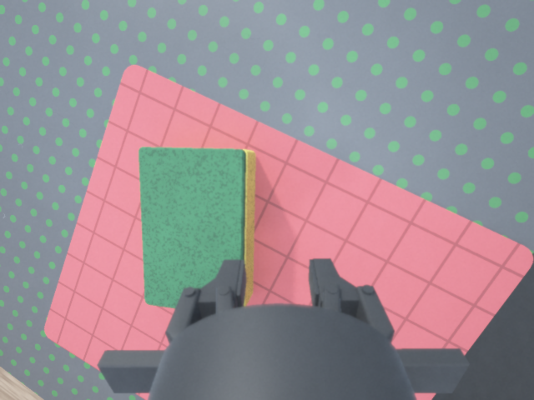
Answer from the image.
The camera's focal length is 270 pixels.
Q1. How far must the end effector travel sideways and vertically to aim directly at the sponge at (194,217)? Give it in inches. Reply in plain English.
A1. I'd say 2.0 inches left and 0.3 inches up.

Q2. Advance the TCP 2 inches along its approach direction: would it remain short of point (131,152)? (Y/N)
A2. Y

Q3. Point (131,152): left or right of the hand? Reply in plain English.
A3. Left.

